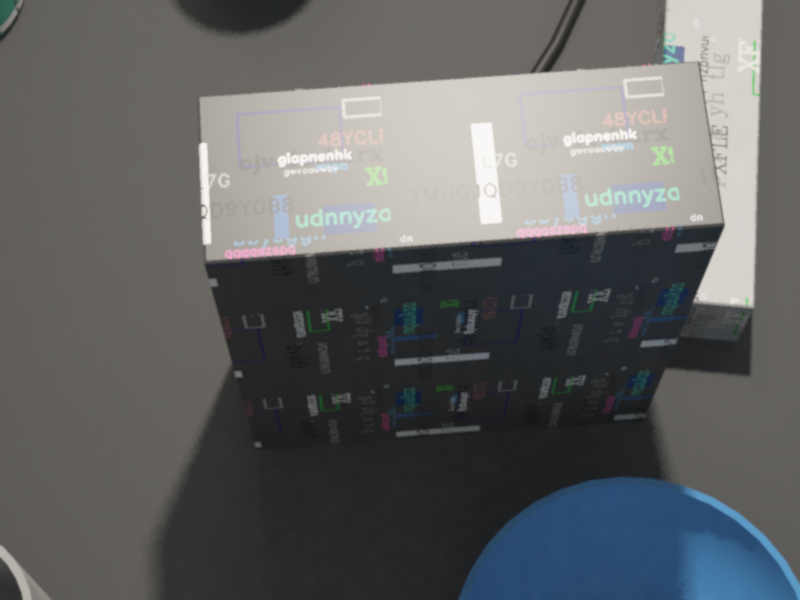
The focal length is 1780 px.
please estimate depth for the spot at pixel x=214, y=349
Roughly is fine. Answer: 78 centimetres
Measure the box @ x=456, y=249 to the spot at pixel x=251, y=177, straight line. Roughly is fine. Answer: 7 centimetres
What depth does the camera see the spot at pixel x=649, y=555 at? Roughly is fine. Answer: 74 centimetres
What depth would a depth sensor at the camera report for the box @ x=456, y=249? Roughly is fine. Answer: 57 centimetres
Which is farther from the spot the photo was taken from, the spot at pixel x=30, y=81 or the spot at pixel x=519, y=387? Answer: the spot at pixel x=30, y=81
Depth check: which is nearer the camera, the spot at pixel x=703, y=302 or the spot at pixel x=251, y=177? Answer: the spot at pixel x=251, y=177
